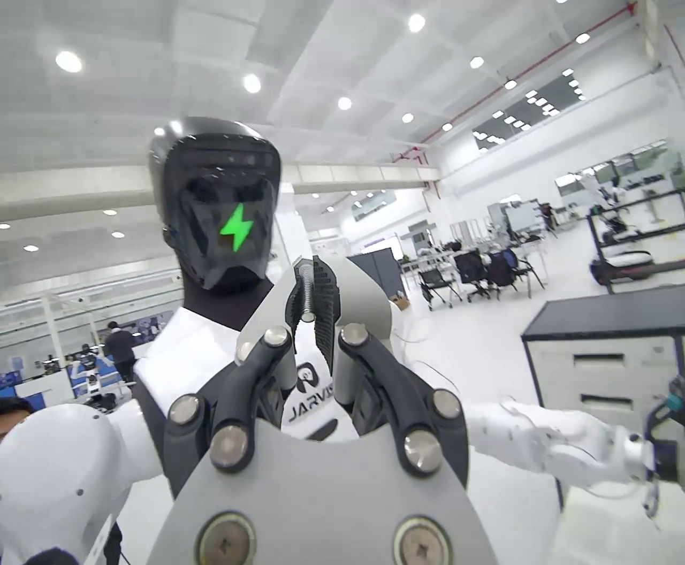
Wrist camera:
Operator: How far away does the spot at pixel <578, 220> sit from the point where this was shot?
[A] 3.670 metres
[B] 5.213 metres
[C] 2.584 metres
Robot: A
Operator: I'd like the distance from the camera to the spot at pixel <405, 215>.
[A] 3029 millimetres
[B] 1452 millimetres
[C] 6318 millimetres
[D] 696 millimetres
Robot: C
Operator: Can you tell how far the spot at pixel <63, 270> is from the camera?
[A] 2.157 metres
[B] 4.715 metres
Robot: B
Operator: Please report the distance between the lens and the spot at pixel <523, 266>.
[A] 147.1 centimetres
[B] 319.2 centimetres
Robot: B
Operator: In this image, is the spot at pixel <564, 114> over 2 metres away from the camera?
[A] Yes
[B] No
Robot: A
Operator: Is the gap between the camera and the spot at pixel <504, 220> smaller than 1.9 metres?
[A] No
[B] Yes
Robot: A
